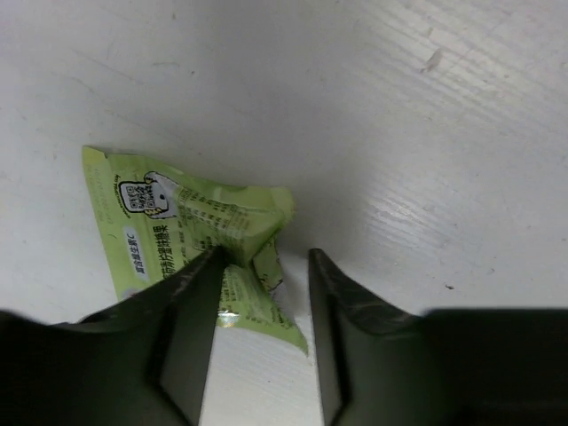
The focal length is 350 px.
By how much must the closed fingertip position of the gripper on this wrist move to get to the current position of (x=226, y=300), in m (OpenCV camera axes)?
(-0.018, 0.022, 0.010)

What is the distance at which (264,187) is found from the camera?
0.464 ft

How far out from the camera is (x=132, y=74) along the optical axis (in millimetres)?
129

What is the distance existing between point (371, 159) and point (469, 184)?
1.50 inches

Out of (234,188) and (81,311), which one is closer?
(234,188)

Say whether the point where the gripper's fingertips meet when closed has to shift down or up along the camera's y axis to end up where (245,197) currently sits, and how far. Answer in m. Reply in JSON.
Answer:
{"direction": "up", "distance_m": 0.024}

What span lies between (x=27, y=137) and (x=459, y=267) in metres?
0.191

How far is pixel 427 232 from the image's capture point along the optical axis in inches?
5.54

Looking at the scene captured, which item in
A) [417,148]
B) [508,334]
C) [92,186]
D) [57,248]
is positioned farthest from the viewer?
[57,248]

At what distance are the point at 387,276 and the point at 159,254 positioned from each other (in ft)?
0.338

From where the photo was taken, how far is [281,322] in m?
0.159

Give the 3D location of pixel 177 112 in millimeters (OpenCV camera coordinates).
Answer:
(-38, -40, 133)

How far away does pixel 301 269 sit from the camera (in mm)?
157

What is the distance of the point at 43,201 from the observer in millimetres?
161

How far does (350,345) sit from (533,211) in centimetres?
11.1

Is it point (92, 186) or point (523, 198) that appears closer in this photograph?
point (523, 198)

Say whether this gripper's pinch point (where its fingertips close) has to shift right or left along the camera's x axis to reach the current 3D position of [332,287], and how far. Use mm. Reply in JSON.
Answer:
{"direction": "right", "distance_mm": 21}

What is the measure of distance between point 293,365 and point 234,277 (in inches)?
2.70

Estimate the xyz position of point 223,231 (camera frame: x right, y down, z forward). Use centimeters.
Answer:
(-2.2, 0.6, 14.0)

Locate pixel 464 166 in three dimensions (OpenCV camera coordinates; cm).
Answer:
(6.9, -1.8, 12.7)

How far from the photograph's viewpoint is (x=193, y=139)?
0.137 meters

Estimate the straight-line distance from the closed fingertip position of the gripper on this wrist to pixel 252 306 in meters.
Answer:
0.024

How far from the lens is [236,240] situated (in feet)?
0.455

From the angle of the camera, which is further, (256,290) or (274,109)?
(256,290)

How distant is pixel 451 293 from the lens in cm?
15.2

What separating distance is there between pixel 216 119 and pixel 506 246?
12.5 cm

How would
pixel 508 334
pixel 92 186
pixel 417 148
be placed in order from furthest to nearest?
pixel 92 186, pixel 417 148, pixel 508 334
